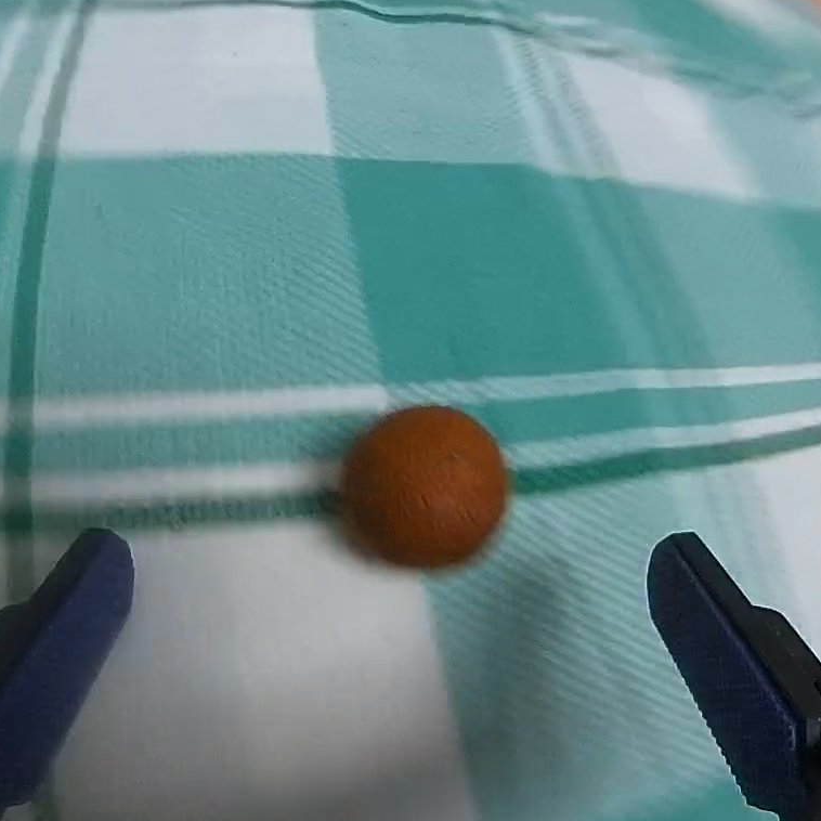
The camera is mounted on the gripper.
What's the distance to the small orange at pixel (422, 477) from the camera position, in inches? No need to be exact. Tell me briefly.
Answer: The small orange at pixel (422, 477) sits 5 in from the camera.
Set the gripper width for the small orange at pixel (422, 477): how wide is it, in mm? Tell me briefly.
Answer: To fit around the small orange at pixel (422, 477), the fingers should spread 32 mm.
